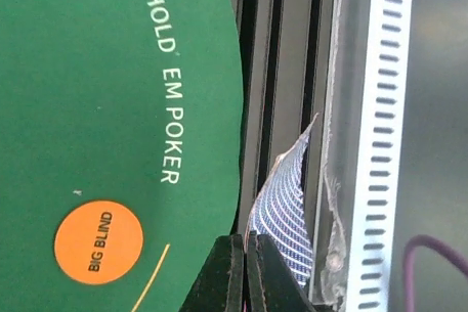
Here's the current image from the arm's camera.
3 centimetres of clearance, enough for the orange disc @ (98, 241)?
no
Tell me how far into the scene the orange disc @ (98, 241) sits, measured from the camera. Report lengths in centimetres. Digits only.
23.2
